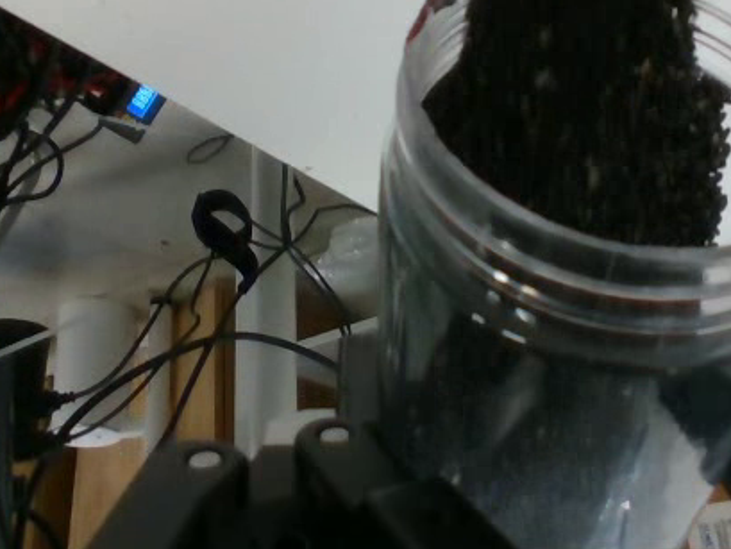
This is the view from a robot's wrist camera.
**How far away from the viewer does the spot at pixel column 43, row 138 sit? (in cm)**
Somewhere near 75.9 cm.

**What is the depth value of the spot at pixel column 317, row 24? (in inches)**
Approximately 16.0 in.

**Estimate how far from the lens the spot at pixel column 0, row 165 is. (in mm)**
About 765 mm.

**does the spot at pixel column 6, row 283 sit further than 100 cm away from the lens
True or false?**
True

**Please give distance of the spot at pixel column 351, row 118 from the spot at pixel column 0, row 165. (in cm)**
Close to 39.0 cm.

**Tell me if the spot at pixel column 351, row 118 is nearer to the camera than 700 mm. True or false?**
True

